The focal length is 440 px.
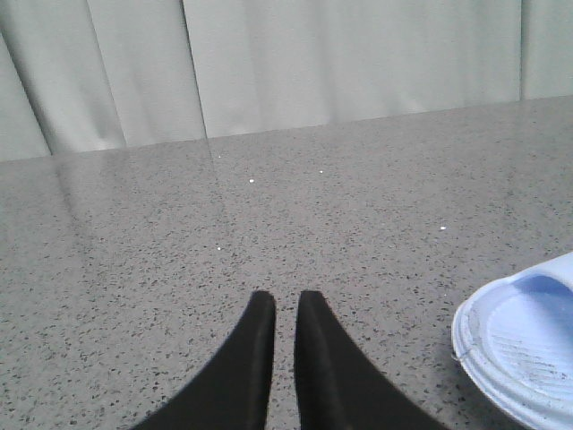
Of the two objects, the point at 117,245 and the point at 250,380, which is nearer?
the point at 250,380

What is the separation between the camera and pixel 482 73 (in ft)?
1.980

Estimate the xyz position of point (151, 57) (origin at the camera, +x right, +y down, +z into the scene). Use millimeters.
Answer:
(-184, -189, 603)

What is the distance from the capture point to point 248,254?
32.2 centimetres

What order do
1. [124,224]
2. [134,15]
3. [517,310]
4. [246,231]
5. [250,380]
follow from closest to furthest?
[250,380] < [517,310] < [246,231] < [124,224] < [134,15]

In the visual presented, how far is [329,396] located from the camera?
69mm

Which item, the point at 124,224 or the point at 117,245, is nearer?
the point at 117,245

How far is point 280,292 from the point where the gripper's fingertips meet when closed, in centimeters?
16.1

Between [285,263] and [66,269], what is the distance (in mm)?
171

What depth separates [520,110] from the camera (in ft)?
1.828

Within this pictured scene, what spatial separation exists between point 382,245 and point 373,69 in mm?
371

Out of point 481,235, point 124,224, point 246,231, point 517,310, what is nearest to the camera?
point 517,310

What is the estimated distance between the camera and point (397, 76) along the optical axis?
1.996ft

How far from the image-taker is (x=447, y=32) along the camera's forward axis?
1.907ft

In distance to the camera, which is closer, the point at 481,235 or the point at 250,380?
the point at 250,380

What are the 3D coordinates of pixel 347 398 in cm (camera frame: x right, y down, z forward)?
(0.9, 3.1, 6.9)

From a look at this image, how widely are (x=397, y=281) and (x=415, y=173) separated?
0.581ft

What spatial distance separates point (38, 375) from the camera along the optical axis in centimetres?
23.6

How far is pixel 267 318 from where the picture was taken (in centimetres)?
9.5

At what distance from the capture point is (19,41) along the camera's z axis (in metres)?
0.615

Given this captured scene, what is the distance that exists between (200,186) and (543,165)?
1.076 feet

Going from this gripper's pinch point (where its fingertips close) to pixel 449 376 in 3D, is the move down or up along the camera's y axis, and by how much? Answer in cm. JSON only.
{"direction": "down", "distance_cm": 4.8}

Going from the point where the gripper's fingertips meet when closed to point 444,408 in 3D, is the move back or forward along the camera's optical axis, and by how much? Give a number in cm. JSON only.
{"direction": "forward", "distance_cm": 6.9}

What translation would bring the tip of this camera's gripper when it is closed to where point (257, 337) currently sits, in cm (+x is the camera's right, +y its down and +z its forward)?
(-0.5, -0.5, -2.9)

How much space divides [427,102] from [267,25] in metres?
0.243

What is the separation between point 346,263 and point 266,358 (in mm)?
219

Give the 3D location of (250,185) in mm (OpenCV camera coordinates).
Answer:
(-38, -12, 449)
